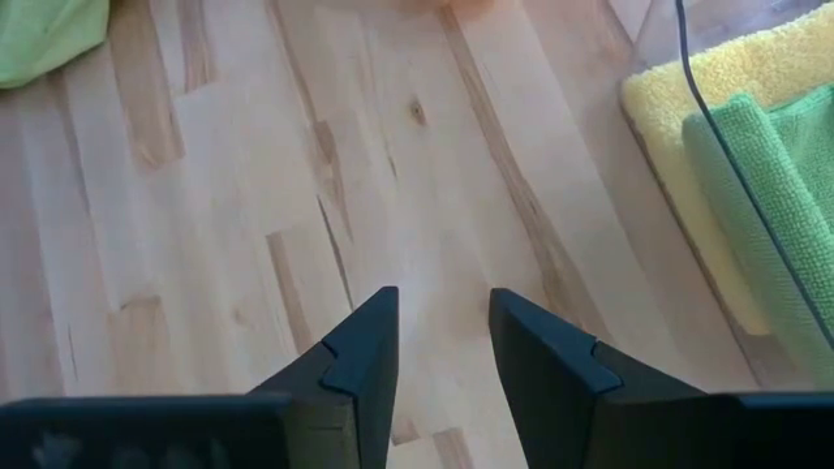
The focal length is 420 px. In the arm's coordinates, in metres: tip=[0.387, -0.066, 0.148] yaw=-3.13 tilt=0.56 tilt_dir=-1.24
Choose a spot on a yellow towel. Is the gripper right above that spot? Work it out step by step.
Yellow towel: pixel (772, 64)
Spot straight below the gripper: (480, 304)
Offset right in the picture ≈ 0.165 m
Offset up in the picture ≈ 0.130 m
Picture right, in the arm's axes = (cos(yaw), sin(yaw)) = (cos(-3.13), sin(-3.13)) = (-1.000, -0.012)
Picture up, in the arm's axes = (-sin(yaw), cos(yaw)) = (0.012, -1.000)
Move = offset right × picture right + offset up × picture up = 0.165 × (-1.000, -0.012) + 0.130 × (0.012, -1.000) = (-0.163, -0.132) m
Target = tip + move = (0.387, -0.066) + (-0.163, -0.132) = (0.224, -0.198) m
Distance to move = √((-0.163)² + (-0.132)²) = 0.210 m
Lined up (within 0.02 m)? 0.210 ≥ 0.02, so no
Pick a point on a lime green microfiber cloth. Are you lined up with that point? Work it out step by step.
Lime green microfiber cloth: pixel (50, 28)
Spot straight below the gripper: (480, 304)
Offset right in the picture ≈ -0.317 m
Offset up in the picture ≈ 0.206 m
Picture right, in the arm's axes = (cos(yaw), sin(yaw)) = (cos(-3.13), sin(-3.13)) = (-1.000, -0.012)
Picture up, in the arm's axes = (-sin(yaw), cos(yaw)) = (0.012, -1.000)
Move = offset right × picture right + offset up × picture up = -0.317 × (-1.000, -0.012) + 0.206 × (0.012, -1.000) = (0.319, -0.202) m
Target = tip + move = (0.387, -0.066) + (0.319, -0.202) = (0.706, -0.268) m
Distance to move = √(0.319² + (-0.202)²) = 0.378 m
Lined up (within 0.02 m)? 0.378 ≥ 0.02, so no
